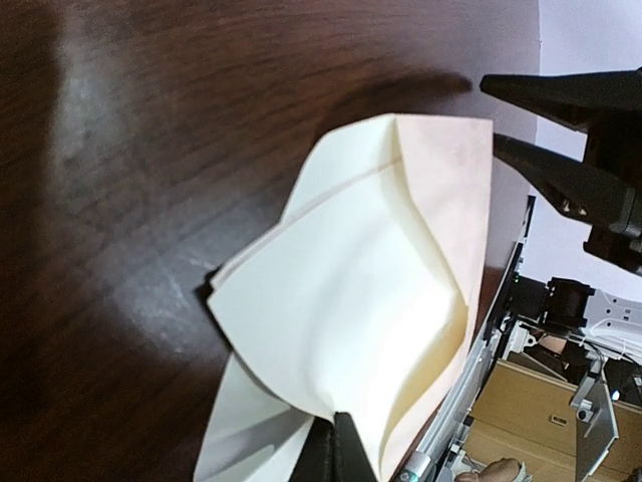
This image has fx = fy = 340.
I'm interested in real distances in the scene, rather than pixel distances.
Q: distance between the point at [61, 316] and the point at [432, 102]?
~4.7 inches.
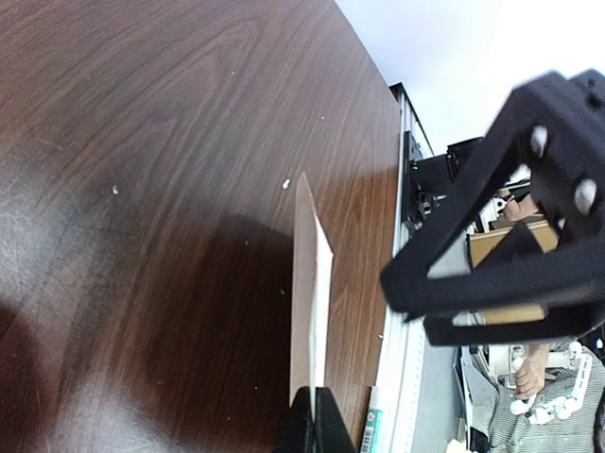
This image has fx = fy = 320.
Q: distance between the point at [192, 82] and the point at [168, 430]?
~7.4 inches.
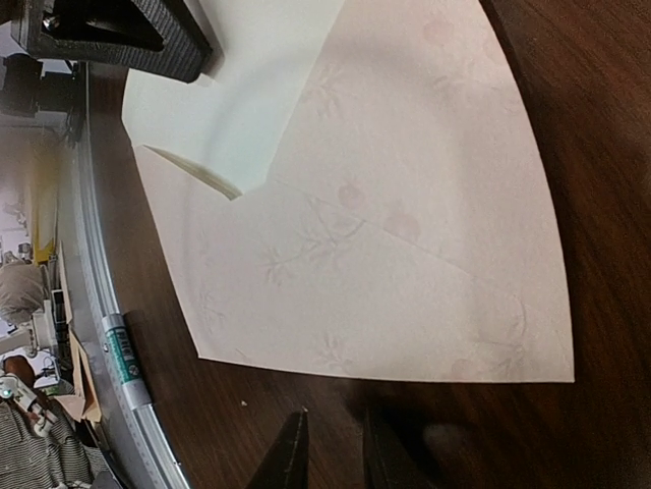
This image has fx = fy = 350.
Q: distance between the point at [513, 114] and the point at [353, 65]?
~1.8 inches.
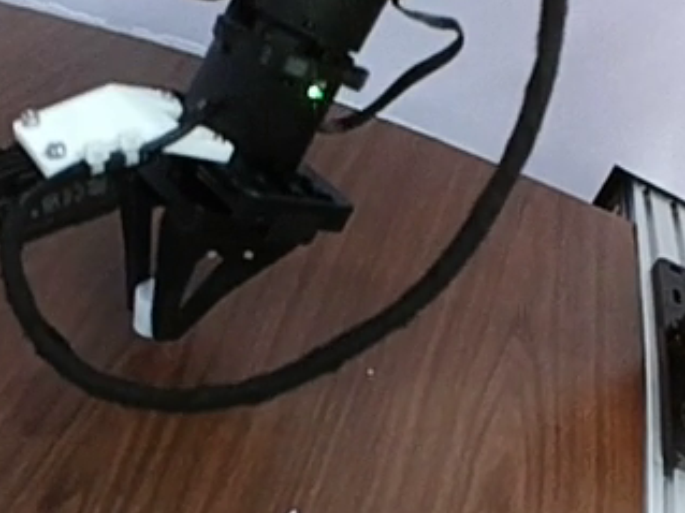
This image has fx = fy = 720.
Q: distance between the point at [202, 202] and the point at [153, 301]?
~2.5 inches.
